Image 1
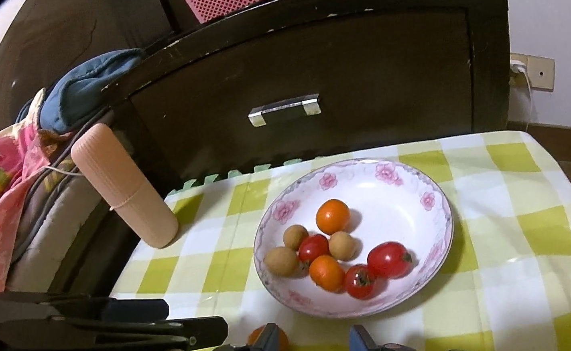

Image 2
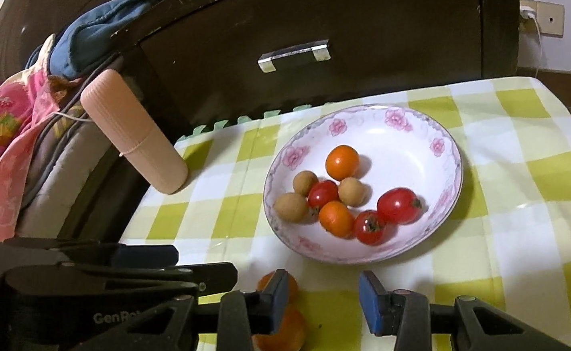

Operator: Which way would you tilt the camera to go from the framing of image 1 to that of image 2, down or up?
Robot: down
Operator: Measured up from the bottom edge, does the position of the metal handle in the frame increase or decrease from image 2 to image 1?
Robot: decrease
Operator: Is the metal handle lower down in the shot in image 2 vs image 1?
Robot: no
